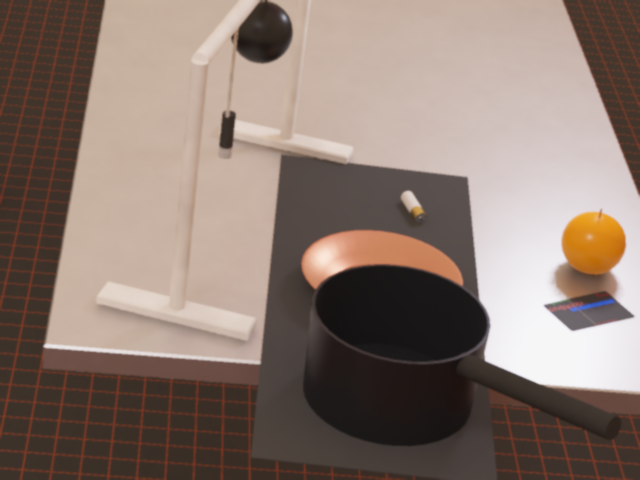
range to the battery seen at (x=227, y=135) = 180 cm
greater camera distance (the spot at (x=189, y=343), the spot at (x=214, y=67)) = the spot at (x=214, y=67)
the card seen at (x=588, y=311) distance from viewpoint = 187 cm
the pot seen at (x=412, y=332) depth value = 175 cm
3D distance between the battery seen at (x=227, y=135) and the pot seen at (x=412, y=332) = 28 cm
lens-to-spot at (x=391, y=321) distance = 175 cm
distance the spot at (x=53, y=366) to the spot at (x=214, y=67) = 68 cm
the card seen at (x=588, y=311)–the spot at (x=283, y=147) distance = 44 cm
